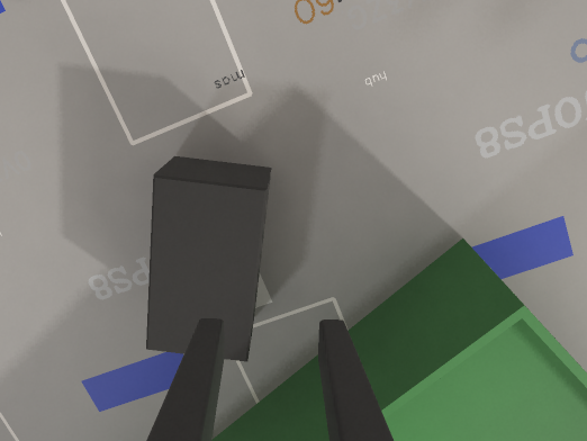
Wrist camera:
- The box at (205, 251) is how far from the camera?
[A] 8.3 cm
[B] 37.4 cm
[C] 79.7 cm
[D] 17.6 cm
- D
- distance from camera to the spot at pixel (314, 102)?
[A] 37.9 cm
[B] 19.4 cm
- B
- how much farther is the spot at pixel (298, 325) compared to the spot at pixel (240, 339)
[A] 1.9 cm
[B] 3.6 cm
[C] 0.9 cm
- B
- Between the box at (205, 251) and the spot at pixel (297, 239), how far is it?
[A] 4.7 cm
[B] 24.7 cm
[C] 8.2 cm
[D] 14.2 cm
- A
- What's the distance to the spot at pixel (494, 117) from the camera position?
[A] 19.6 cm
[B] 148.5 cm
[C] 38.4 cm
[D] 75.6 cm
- A
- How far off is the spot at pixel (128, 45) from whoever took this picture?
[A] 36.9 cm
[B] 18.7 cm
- B
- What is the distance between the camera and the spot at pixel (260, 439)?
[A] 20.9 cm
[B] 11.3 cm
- A
